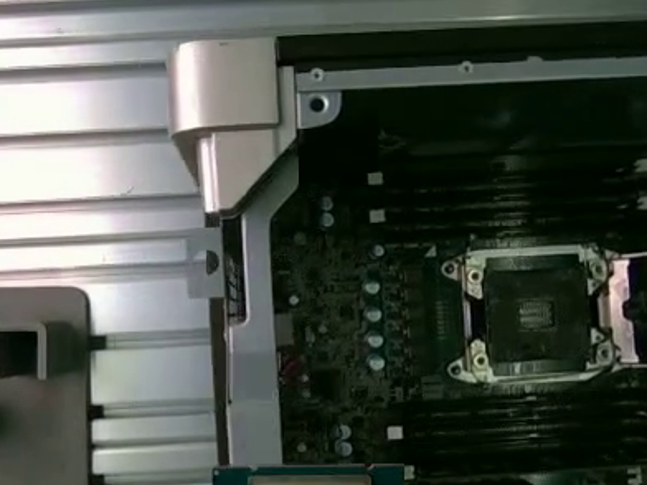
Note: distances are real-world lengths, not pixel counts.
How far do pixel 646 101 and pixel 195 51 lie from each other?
0.18m

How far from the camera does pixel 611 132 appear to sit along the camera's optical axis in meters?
0.35

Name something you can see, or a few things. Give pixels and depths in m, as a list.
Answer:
- socket (532, 315): 0.369 m

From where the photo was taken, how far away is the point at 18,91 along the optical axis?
37.6cm

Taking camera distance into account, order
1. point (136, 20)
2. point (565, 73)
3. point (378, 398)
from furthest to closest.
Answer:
point (136, 20) > point (378, 398) > point (565, 73)

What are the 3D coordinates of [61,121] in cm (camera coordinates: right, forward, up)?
(-15.3, 37.6, 7.1)

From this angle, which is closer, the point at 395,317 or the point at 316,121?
the point at 316,121

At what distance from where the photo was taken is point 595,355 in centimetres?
36.9

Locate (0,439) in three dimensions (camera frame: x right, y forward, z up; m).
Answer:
(-0.182, 0.349, -0.111)

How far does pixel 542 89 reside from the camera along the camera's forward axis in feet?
0.80

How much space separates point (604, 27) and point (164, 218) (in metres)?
0.24

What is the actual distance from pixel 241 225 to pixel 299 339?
0.14 m

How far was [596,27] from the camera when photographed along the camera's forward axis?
0.752 ft

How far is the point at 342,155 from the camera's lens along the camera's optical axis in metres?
0.36

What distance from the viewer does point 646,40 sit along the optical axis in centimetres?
23.0

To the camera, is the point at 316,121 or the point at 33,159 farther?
the point at 33,159

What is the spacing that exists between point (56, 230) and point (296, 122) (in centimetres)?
21.2

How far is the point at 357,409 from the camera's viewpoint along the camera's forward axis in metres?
0.36
